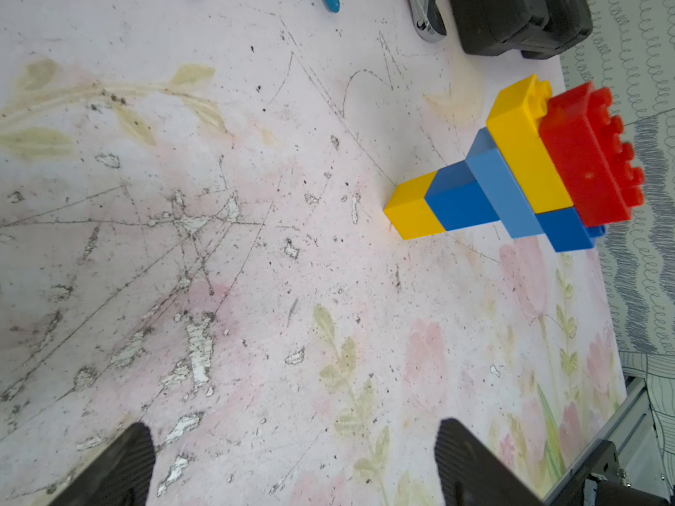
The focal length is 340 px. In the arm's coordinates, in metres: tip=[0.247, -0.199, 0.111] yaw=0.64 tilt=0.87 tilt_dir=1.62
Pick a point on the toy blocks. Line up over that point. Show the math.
Toy blocks: at (515, 173)
Where the gripper would land: (190, 390)
Error right in the image ~ 0.147 m
Error up in the image ~ 0.109 m
Image right, in the arm's axes = (cos(yaw), sin(yaw)) = (cos(0.64), sin(0.64)) = (0.802, 0.597)
Image up, in the arm's axes = (-sin(yaw), cos(yaw)) = (-0.597, 0.802)
Move = error right * image right + error up * image up = 0.147 * (0.802, 0.597) + 0.109 * (-0.597, 0.802) = (0.053, 0.175) m
Target = tip + move = (0.247, -0.199) + (0.053, 0.175) = (0.300, -0.024) m
Distance to move = sqrt(0.053**2 + 0.175**2) = 0.183 m
Lined up before moving (within 0.02 m)? 0.183 >= 0.02, so no
